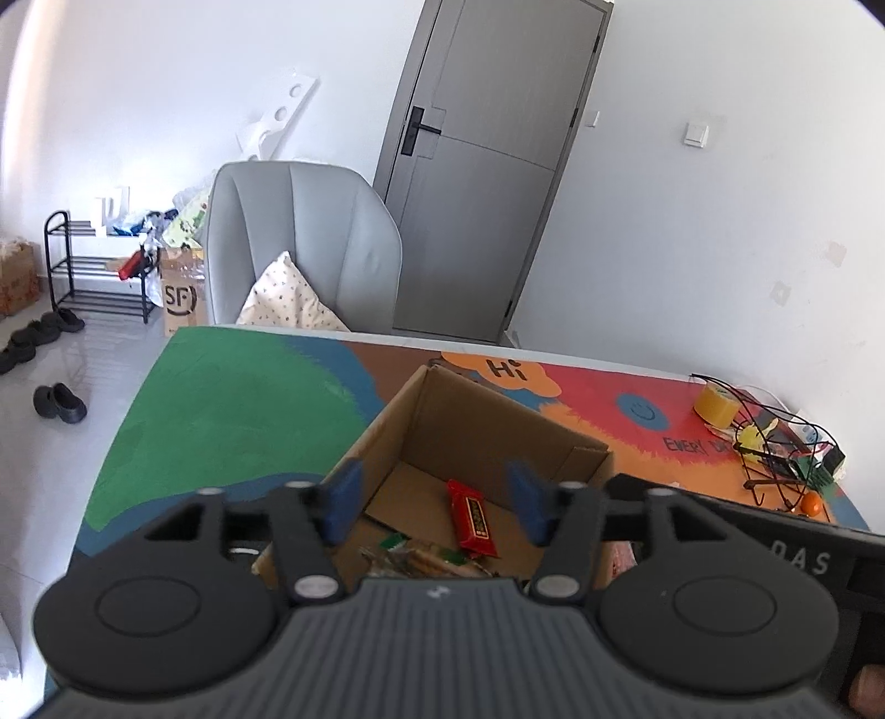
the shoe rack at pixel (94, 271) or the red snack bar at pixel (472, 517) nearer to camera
Looks like the red snack bar.
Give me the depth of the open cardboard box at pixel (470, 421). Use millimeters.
Approximately 309 mm.
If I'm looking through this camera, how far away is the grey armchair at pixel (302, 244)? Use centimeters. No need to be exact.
About 83 cm from the camera.
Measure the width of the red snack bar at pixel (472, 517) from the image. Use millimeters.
Roughly 25 mm.
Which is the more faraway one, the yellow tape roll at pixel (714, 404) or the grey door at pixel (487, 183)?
The grey door is further.
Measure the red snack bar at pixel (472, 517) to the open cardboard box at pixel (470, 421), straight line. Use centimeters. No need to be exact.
Close to 7 cm.
